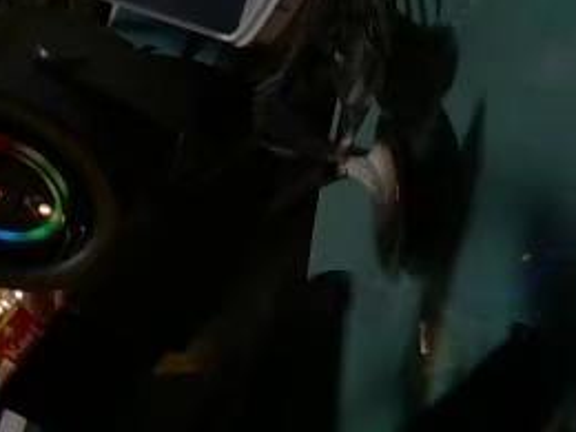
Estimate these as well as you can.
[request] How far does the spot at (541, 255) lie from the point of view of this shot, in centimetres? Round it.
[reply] About 13 centimetres
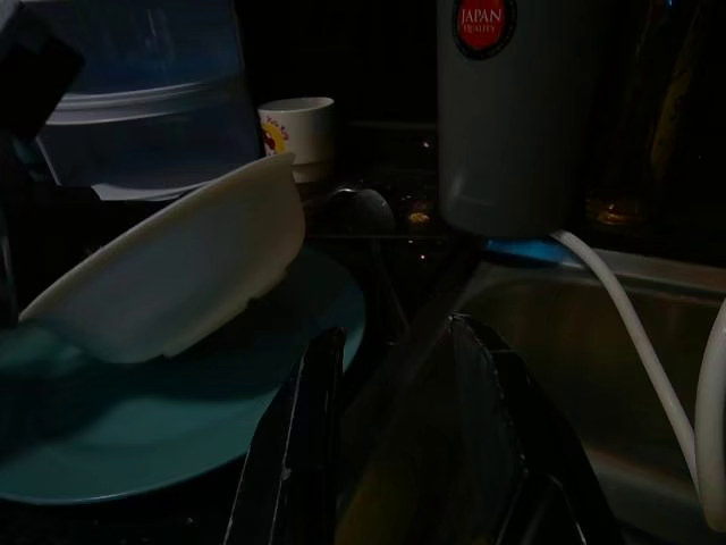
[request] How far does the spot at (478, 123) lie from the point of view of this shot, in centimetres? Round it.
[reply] About 34 centimetres
